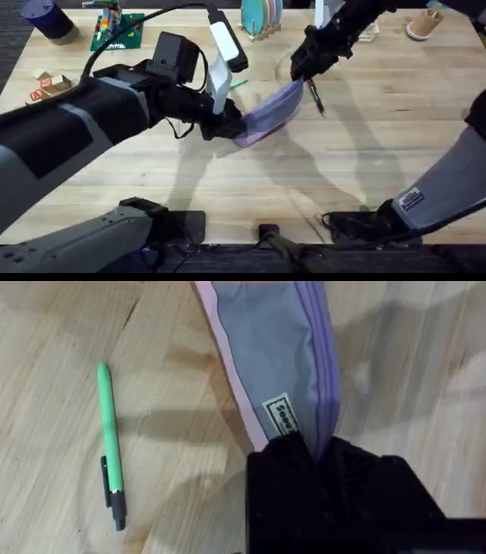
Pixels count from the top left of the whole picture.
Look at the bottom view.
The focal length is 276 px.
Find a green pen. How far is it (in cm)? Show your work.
Position in the image: (111, 444)
Edges: (99, 363), (118, 531)
Span in pixels = sqrt((118 - 99)^2 + (531 - 363)^2) = 169 px
Real span: about 14.6 cm
Depth = focal length * real span / span in pixels = 276 * 14.6 / 169 = 23.8 cm
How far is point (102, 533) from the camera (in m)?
0.24
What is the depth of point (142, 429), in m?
0.25
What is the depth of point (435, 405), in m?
0.29
